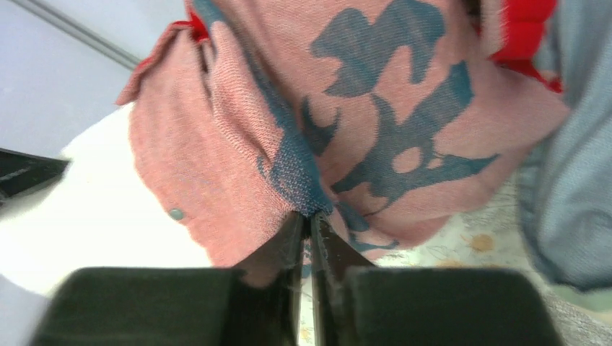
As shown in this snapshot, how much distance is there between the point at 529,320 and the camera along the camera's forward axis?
31mm

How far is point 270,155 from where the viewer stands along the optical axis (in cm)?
14.0

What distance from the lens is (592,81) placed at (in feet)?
0.890

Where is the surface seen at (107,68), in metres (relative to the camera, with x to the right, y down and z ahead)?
(-0.517, -0.279, 0.793)

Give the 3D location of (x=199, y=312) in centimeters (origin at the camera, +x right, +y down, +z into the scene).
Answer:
(-1.1, 1.4, 3.1)

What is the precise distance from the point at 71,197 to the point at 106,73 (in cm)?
59.5

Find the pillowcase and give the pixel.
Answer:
(375,109)

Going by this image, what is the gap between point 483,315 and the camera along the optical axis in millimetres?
31

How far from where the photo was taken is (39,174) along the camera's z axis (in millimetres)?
341

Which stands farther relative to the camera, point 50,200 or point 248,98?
point 50,200

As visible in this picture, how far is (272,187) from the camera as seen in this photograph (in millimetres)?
143

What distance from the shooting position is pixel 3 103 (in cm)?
61.9

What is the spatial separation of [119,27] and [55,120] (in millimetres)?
256

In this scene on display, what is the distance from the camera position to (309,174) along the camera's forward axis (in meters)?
0.138

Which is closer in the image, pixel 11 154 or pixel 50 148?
pixel 11 154

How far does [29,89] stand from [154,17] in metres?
0.303

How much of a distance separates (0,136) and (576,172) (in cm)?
91.4

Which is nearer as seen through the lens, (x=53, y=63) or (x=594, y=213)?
(x=594, y=213)
